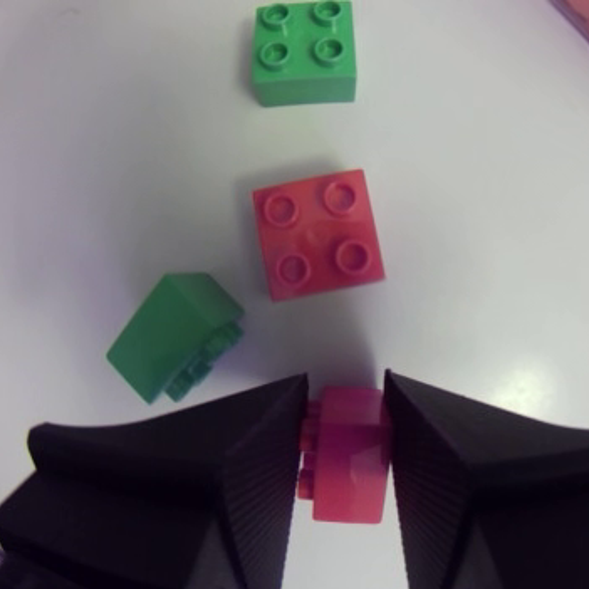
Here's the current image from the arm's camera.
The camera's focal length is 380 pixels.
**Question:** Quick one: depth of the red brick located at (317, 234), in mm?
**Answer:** 101 mm

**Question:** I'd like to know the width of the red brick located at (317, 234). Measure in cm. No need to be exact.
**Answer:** 3 cm

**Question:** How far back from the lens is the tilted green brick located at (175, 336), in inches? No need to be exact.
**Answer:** 4 in

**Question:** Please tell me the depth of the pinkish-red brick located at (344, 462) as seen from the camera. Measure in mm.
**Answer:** 88 mm

